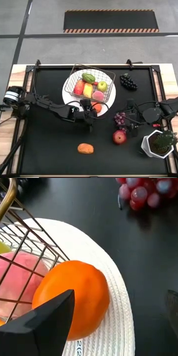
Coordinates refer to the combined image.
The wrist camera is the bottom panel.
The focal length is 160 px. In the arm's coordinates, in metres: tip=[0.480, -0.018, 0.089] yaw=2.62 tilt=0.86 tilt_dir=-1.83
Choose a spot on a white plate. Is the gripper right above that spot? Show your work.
White plate: at (114, 301)
Where the gripper would land: (135, 315)
Gap right in the picture: about -0.021 m
Gap up in the picture: about 0.017 m
Picture right, in the arm's axes = (cos(yaw), sin(yaw)) = (cos(2.62), sin(2.62)) = (-0.867, 0.498)
Picture up, in the arm's axes = (-sin(yaw), cos(yaw)) = (-0.498, -0.867)
Move = gap right * picture right + gap up * picture up = -0.021 * (-0.867, 0.498) + 0.017 * (-0.498, -0.867) = (0.010, -0.025) m
Target = tip + move = (0.480, -0.018) + (0.010, -0.025) = (0.490, -0.043) m
Distance to move = sqrt(0.010^2 + (-0.025)^2) = 0.027 m
Lined up (within 0.02 m)? 0.027 >= 0.02, so no
